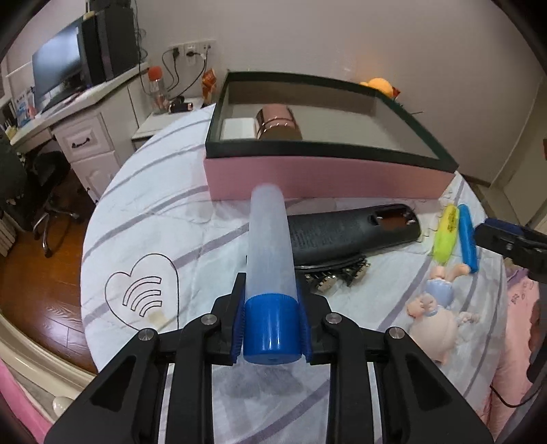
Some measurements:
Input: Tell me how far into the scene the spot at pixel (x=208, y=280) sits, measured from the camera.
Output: 13.7 centimeters from the camera.
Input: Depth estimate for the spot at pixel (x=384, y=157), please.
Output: 16.0 centimeters from the camera.
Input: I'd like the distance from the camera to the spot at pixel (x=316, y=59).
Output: It's 83.8 centimeters away.
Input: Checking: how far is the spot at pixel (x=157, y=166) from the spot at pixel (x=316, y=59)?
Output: Looks like 109.4 centimeters.
